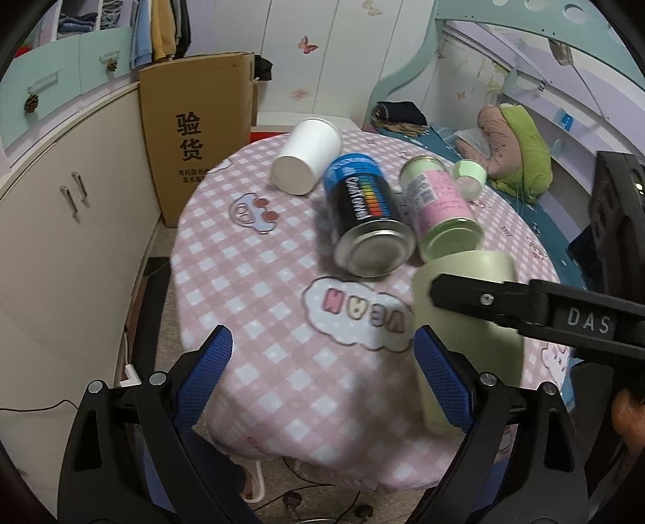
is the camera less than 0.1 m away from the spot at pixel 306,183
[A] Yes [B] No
[B] No

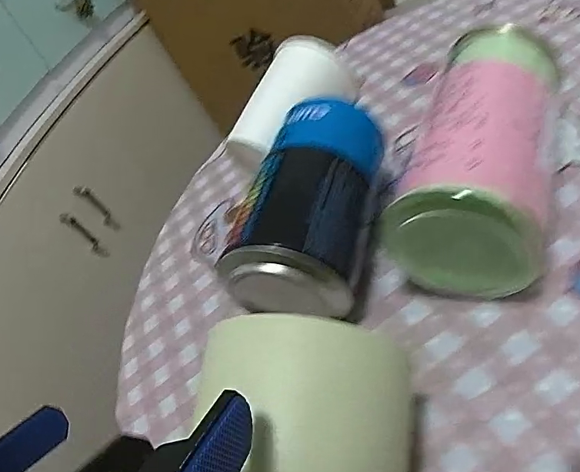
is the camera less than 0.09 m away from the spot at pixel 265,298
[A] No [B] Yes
[A] No

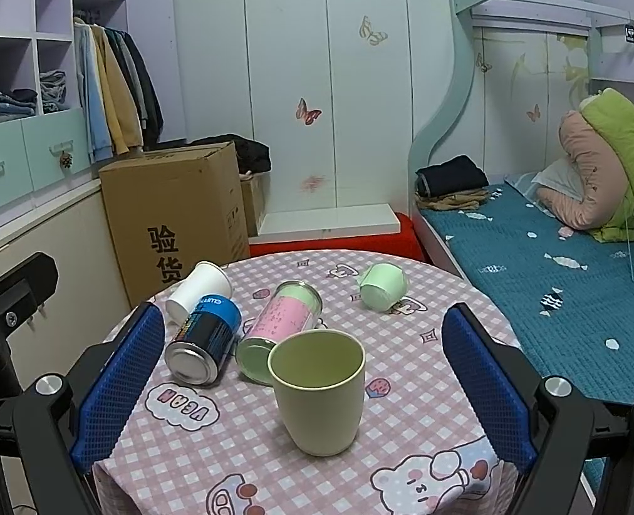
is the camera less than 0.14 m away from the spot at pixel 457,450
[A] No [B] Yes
[A] No

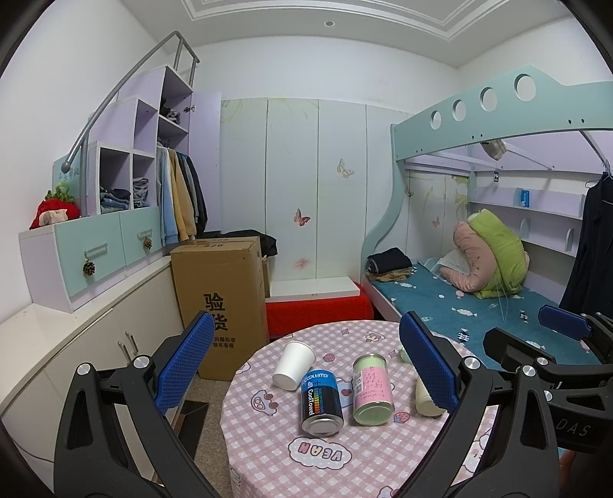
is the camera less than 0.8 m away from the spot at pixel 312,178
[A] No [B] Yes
[A] No

